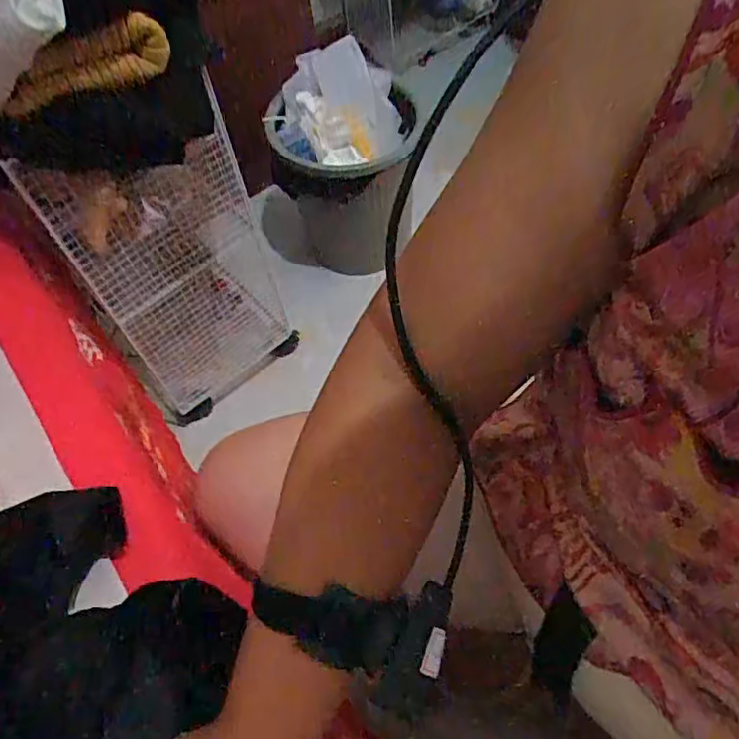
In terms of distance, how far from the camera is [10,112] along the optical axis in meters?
0.527

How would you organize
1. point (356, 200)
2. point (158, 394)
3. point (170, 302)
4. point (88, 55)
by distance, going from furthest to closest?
point (356, 200) > point (158, 394) > point (170, 302) > point (88, 55)

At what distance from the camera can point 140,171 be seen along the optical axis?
2.279 feet

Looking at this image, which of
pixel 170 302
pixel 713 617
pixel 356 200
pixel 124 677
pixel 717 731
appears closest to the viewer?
pixel 713 617

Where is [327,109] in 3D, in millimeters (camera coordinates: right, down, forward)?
(-77, -475, 1121)

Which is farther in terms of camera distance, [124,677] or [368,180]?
[368,180]

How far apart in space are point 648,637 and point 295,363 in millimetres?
844

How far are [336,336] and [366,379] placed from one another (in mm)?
810

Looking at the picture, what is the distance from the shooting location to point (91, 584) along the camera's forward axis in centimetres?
43.7

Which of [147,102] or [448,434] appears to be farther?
[147,102]

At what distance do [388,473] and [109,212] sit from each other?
50.5cm

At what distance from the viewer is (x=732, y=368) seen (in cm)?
20.1

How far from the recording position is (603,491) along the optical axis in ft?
0.926

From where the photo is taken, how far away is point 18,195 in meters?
0.619

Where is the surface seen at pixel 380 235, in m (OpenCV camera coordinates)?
(0.022, -0.263, 1.203)

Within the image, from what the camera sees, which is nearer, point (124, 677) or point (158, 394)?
point (124, 677)

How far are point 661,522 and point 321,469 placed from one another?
0.572 feet

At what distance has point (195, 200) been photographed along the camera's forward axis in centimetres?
78.1

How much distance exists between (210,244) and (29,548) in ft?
1.693

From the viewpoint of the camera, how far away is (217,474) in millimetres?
620

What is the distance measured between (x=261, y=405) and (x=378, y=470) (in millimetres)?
804

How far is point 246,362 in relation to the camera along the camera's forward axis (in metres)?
1.045

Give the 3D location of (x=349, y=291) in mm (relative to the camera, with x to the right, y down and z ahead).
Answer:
(-38, -145, 1143)
